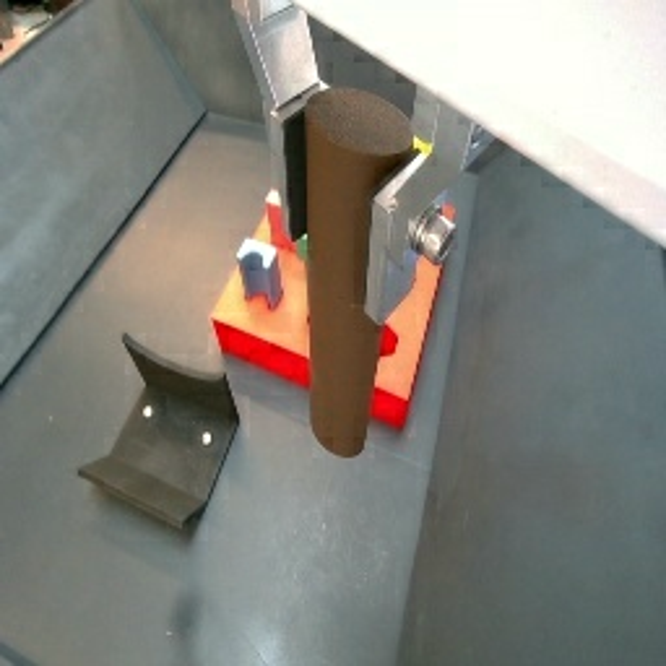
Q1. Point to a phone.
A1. no phone in this image

